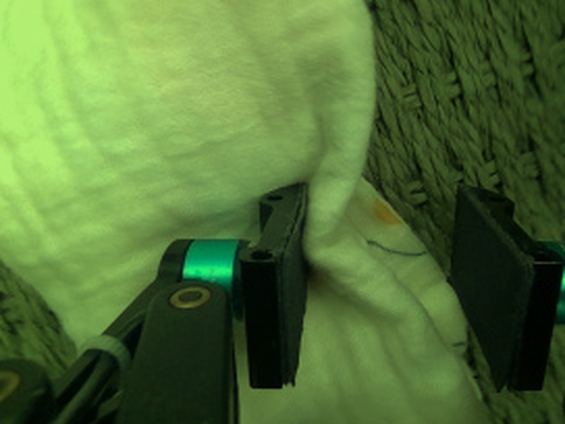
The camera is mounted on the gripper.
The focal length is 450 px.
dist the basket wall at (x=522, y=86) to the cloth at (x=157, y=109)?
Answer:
8.4 cm
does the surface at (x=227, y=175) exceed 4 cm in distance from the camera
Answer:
Yes
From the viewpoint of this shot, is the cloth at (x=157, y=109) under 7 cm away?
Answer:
No
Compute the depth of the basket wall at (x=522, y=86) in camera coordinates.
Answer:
10.3 cm
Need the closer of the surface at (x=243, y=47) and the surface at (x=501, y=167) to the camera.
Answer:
The surface at (x=243, y=47)
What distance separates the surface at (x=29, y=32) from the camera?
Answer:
8.6 cm
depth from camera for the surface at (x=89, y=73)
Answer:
8.4 cm
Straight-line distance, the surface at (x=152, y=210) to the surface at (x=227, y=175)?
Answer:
1.5 cm
